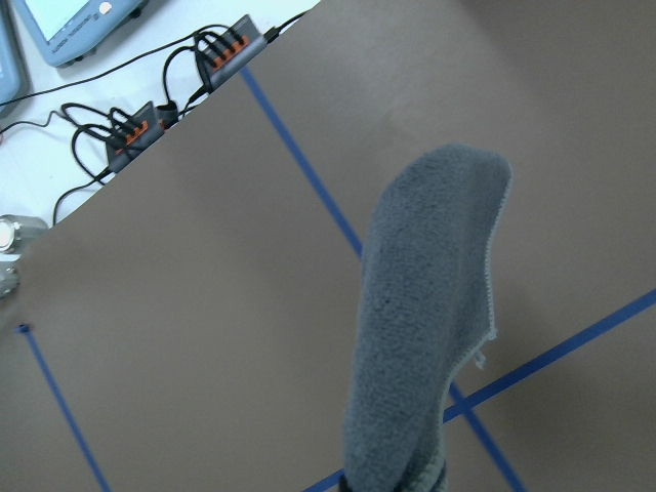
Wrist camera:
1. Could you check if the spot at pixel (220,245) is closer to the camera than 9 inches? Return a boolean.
false
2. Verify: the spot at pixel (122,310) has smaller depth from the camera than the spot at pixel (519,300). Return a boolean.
false
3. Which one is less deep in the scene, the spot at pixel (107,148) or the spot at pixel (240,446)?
the spot at pixel (240,446)
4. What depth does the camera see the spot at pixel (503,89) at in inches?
16.7 inches
